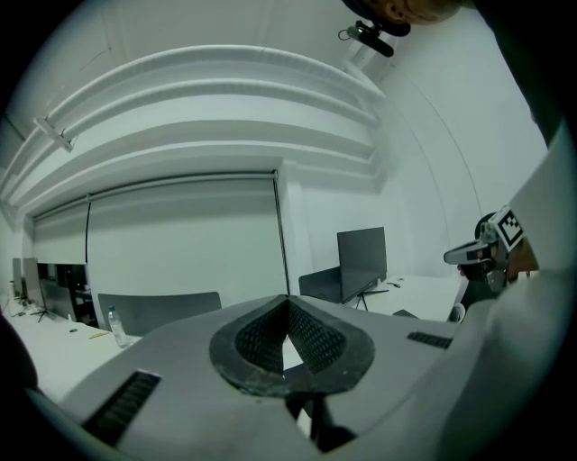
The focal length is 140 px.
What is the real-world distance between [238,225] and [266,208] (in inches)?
9.46

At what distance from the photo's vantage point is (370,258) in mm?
763

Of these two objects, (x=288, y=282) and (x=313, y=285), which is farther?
(x=288, y=282)

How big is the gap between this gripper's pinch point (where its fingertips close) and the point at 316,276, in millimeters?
696

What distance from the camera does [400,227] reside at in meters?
1.046

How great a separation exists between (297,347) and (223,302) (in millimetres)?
938

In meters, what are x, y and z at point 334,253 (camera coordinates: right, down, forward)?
(0.334, 0.168, 0.910)

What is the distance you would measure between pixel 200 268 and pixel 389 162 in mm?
1842

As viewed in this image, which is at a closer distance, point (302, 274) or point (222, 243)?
point (302, 274)

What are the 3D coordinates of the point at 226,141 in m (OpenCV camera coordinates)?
(-0.407, -0.594, 0.779)

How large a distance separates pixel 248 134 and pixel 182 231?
813mm

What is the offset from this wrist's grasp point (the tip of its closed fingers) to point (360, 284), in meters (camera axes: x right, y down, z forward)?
(0.405, 0.262, 0.573)

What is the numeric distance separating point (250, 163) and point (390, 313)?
49.12 inches

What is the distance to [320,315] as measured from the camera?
2.91 inches

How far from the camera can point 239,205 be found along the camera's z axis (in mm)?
931

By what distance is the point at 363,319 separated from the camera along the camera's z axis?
0.212 ft

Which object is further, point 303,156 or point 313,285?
point 303,156

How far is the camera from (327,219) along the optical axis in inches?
36.69

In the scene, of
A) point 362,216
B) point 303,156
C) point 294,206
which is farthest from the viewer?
point 362,216

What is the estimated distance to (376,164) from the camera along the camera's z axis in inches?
46.44

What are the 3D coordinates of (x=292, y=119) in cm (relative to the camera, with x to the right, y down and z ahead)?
(4.0, -80.6, 82.9)

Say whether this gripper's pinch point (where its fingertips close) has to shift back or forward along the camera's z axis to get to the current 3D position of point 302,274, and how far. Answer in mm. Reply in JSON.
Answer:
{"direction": "forward", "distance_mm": 679}

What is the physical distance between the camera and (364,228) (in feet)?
3.442

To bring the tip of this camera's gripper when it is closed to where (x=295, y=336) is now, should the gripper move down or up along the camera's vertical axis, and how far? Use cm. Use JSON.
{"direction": "down", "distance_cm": 2.9}

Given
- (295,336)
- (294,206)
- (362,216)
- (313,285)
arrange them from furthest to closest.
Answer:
(362,216), (294,206), (313,285), (295,336)

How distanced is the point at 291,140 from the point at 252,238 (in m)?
0.789

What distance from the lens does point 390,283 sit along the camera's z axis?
89.5cm
